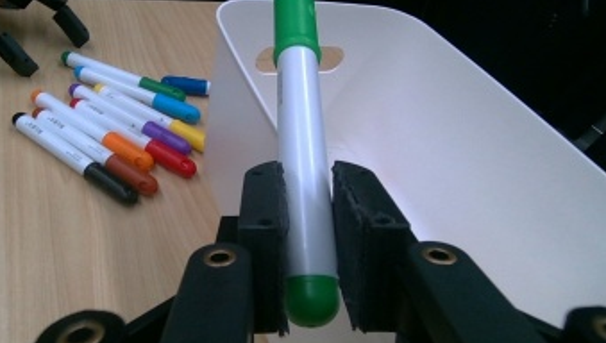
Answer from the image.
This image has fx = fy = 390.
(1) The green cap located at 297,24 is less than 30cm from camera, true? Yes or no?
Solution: yes
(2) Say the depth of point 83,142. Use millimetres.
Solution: 305mm
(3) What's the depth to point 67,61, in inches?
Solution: 14.8in
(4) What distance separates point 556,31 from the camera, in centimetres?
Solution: 145.9cm
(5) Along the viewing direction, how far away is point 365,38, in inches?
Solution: 13.0in
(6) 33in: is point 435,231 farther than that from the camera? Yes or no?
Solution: no
